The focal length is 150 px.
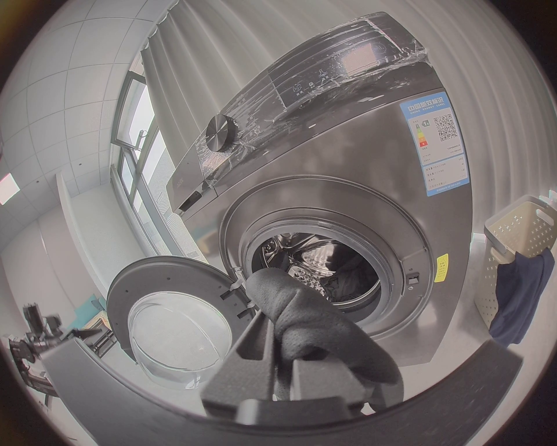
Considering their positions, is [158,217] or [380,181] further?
[158,217]

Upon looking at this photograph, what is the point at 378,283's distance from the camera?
0.294 metres

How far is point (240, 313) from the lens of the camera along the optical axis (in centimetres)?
36.5

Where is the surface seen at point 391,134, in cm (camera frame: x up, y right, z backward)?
(9.6, 12.2, -12.5)

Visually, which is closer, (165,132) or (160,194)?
(165,132)

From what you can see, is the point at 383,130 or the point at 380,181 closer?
the point at 383,130

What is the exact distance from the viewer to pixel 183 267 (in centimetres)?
31.3

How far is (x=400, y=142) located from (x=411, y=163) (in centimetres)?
2.7

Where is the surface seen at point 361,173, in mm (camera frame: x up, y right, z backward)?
(58, 97, -161)

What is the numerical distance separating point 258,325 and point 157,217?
292.3 cm

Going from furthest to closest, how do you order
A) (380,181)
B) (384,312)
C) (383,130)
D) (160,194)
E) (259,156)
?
(160,194), (384,312), (259,156), (380,181), (383,130)

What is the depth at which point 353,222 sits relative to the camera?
20.1 cm

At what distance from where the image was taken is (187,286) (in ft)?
1.034

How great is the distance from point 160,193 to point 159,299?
2.325 m

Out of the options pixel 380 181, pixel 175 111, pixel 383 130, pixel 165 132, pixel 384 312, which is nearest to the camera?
pixel 383 130

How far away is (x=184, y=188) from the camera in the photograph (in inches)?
12.08

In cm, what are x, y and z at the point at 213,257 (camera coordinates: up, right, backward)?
(-9.9, -18.6, -40.0)

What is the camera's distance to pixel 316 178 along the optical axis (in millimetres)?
189

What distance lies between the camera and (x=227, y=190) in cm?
25.9

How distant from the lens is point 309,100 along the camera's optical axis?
13.7 centimetres

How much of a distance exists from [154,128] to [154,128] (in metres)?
0.018

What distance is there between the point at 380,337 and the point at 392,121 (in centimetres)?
43.1

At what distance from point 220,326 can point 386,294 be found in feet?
1.312
